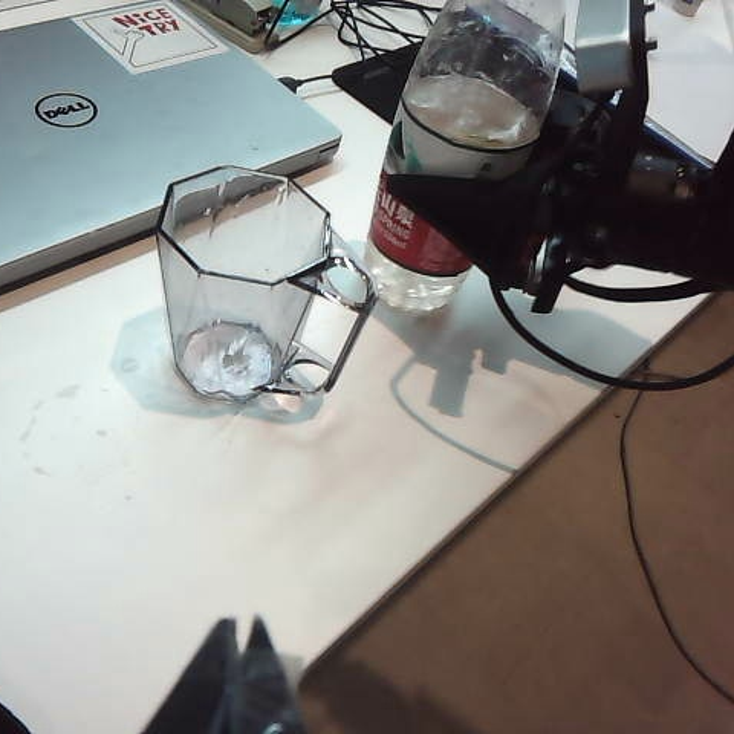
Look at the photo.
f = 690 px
- In this picture, how far from the camera is the bottle at 476,95?
- 331 millimetres
- Which vertical way does the arm shift, in its camera's picture, to aim straight at the bottle at 476,95?
- up
- In the left-right direction, how far is the bottle at 476,95 from the fingers?
- right 86 millimetres
